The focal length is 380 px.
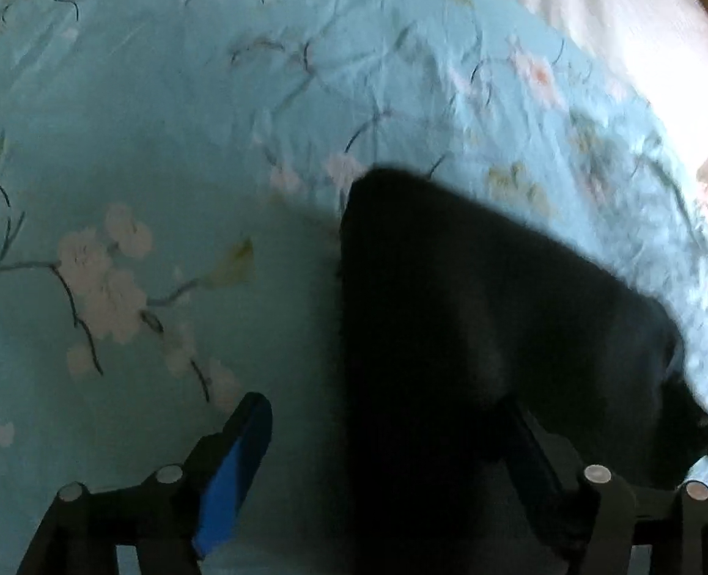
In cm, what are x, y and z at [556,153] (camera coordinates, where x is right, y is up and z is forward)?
(19.7, 13.5, 31.6)

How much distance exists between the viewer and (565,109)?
1.225ft

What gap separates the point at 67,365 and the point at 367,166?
0.561 ft

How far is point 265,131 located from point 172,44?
0.095 meters

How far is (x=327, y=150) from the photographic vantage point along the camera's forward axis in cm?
19.0

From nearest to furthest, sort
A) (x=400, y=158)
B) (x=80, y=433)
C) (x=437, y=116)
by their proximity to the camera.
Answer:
1. (x=80, y=433)
2. (x=400, y=158)
3. (x=437, y=116)

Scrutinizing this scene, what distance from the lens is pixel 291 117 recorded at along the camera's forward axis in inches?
7.43

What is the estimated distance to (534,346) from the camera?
12.7 cm

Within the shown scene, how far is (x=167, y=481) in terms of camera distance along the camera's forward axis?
67 millimetres

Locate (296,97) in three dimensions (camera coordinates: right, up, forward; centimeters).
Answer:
(-3.4, 10.9, 19.6)

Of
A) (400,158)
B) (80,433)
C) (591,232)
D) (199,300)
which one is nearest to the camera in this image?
(80,433)

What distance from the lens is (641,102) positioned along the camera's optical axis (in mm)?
485

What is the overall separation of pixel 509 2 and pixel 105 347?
566 mm

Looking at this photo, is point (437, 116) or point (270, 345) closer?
point (270, 345)

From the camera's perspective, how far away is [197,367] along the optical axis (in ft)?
0.410

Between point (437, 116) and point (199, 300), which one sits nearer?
point (199, 300)

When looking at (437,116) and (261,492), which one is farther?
(437,116)

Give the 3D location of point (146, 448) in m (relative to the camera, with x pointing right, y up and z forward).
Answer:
(-0.072, -0.053, 0.105)

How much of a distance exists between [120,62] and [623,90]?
0.710 metres

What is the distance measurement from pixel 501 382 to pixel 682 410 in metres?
0.152

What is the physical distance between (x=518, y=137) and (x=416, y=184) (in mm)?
215

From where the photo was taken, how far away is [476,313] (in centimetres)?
11.9

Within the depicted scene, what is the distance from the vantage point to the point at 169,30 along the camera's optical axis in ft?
0.584
